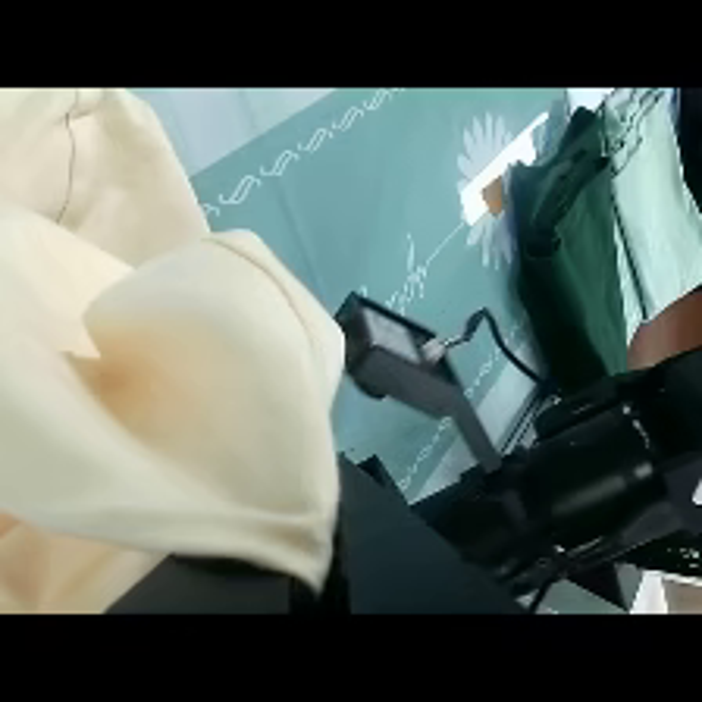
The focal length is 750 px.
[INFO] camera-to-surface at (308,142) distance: 16.5 inches
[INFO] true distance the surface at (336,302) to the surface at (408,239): 3.6 inches
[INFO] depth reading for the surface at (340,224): 17.5 inches
